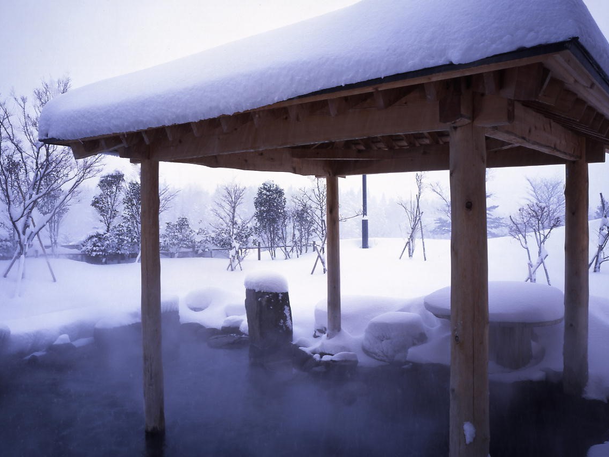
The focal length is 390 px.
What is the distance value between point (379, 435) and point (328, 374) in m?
1.69

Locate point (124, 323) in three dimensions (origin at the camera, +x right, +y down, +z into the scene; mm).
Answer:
(-3800, 2003, 8170)

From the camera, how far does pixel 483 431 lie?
7.70 ft

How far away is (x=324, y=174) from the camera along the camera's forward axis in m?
6.36

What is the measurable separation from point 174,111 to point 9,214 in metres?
10.7

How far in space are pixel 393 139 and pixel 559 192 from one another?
13.3 meters

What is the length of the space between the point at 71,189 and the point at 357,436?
37.8 ft

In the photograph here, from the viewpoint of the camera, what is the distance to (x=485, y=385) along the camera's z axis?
2.36 metres

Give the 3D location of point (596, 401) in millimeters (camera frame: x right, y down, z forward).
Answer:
(3290, 1948, 4536)

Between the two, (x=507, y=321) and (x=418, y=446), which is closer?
(x=418, y=446)

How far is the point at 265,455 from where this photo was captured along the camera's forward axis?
12.8ft

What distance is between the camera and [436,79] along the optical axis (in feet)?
6.54

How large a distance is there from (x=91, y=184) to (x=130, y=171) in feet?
5.69

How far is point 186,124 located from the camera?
3.37 metres

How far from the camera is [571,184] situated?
14.5 feet

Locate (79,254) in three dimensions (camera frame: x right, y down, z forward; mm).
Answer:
(-8863, 1026, 15214)

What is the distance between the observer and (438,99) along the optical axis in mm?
2357

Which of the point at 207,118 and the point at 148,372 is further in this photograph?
the point at 148,372

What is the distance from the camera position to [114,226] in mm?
15726

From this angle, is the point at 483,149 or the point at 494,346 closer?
the point at 483,149

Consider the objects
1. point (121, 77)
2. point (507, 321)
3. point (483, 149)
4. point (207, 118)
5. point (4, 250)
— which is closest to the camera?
point (483, 149)

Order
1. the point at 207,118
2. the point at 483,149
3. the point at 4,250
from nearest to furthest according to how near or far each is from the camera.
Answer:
the point at 483,149 < the point at 207,118 < the point at 4,250

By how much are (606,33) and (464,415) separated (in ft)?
34.2
